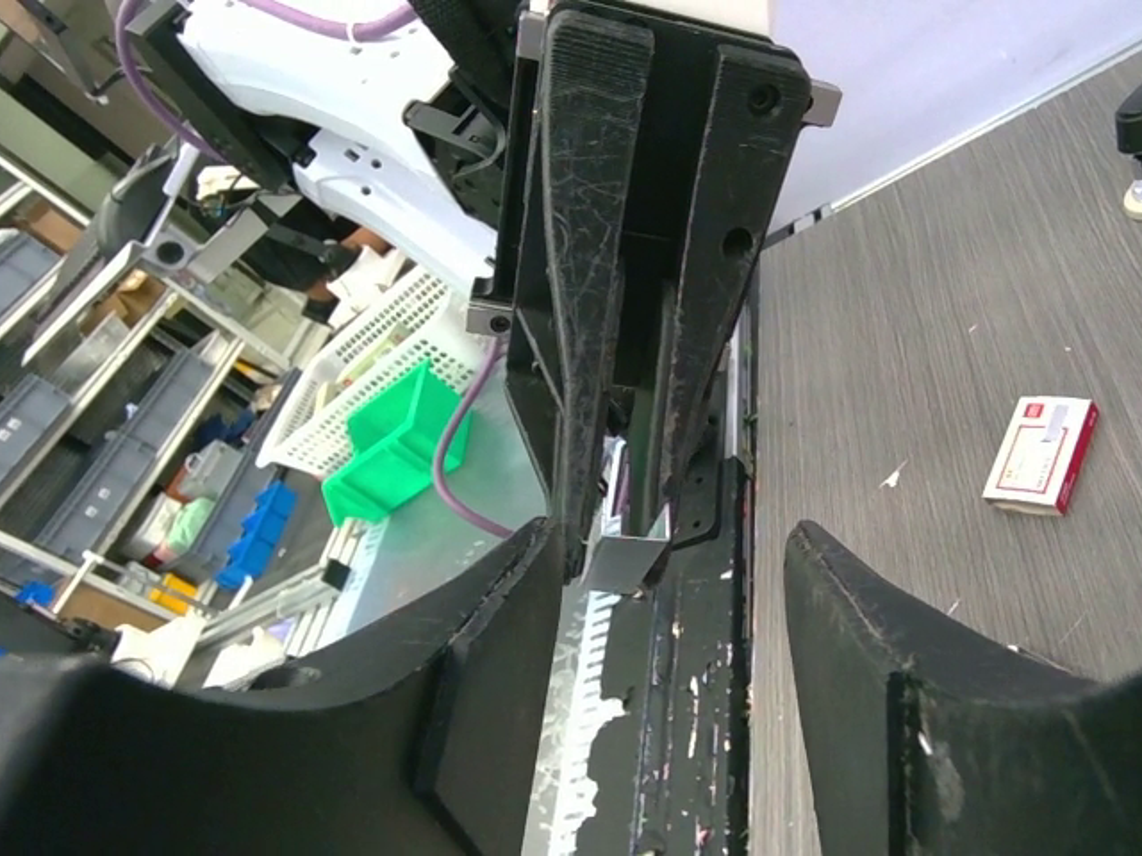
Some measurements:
> the small white-and-red box, width
[cm] A rough figure will do. Digits only.
4
> What's the distance to the small white-and-red box from the camera position, in cm? A rough figure will do. Digits only.
41
